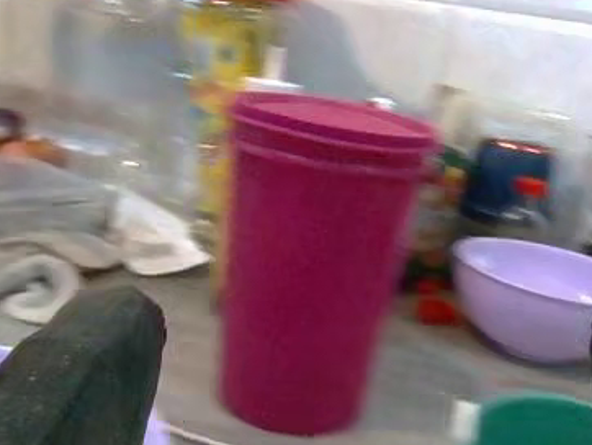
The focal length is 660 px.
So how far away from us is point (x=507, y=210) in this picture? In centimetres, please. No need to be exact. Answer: 55 centimetres
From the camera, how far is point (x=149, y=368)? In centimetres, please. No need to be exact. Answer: 9 centimetres
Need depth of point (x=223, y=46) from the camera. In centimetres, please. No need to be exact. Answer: 62 centimetres
